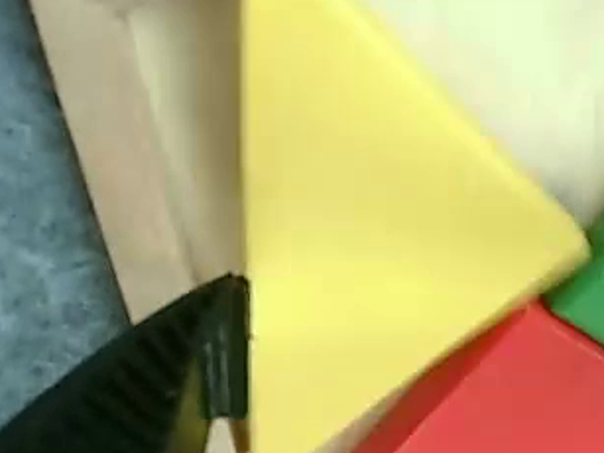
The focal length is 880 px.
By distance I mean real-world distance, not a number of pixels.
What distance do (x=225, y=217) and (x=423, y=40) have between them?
1.55 inches

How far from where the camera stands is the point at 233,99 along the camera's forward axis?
126 millimetres

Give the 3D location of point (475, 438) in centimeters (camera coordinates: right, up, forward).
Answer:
(2.8, -3.4, 14.6)

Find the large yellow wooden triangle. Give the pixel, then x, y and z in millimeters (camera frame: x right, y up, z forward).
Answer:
[351,197], at (7, 4, 123)

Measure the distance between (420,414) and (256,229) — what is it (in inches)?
1.73

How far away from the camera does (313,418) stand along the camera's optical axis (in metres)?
0.141

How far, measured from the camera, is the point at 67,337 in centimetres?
14.7

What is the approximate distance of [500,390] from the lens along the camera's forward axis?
141 mm

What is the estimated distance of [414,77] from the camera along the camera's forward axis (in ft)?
0.377

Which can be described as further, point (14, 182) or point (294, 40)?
point (14, 182)

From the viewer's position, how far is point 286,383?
0.452ft

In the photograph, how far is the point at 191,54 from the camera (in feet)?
0.401

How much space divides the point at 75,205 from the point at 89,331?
0.023 meters

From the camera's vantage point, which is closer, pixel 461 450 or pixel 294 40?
pixel 294 40

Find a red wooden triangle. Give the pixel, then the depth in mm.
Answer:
(508, 434), 145 mm

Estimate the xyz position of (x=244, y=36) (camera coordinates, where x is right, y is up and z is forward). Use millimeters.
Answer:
(-7, 24, 111)

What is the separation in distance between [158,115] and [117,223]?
0.057ft

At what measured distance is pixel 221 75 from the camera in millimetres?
124

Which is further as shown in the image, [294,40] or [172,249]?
[172,249]
